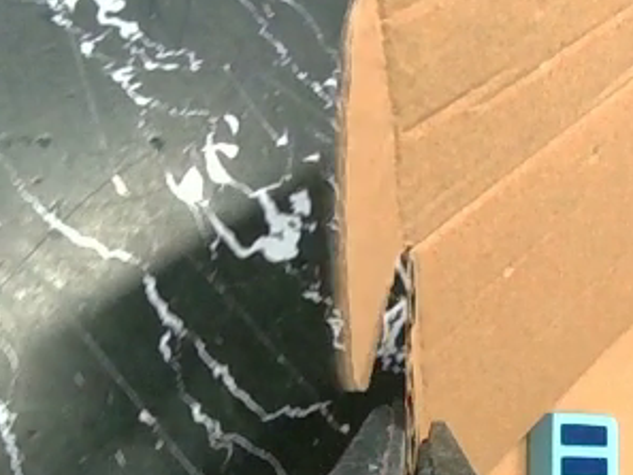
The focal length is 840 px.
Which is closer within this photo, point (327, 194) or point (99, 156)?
point (99, 156)

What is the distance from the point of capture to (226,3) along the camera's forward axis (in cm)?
26.6

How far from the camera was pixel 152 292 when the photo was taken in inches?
9.25

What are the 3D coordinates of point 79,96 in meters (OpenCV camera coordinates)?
(-0.063, -0.037, 0.240)

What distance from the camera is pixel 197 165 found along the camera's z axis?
249mm

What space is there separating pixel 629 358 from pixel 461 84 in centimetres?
20.7

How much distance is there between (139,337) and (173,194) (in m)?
0.042

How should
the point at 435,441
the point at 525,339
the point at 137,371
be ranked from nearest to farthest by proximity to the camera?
1. the point at 435,441
2. the point at 525,339
3. the point at 137,371

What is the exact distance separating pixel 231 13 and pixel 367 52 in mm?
167

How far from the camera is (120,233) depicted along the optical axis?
0.235 metres

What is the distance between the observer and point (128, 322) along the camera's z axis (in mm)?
230

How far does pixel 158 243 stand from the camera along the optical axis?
0.784ft

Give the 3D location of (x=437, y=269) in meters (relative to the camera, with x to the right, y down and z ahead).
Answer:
(0.021, 0.006, 0.145)

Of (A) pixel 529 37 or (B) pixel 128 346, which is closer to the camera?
(A) pixel 529 37

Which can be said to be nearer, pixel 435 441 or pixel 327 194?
pixel 435 441

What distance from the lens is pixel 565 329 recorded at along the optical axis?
0.199m

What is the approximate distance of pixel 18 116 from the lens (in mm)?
231

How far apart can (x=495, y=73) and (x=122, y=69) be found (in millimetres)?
142

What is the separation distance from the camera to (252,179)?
0.840 feet

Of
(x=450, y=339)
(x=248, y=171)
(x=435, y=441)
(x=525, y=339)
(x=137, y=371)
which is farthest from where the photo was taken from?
(x=248, y=171)

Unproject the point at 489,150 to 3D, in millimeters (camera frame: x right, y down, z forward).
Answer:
(29, -15, 141)

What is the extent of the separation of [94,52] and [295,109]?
0.060 m
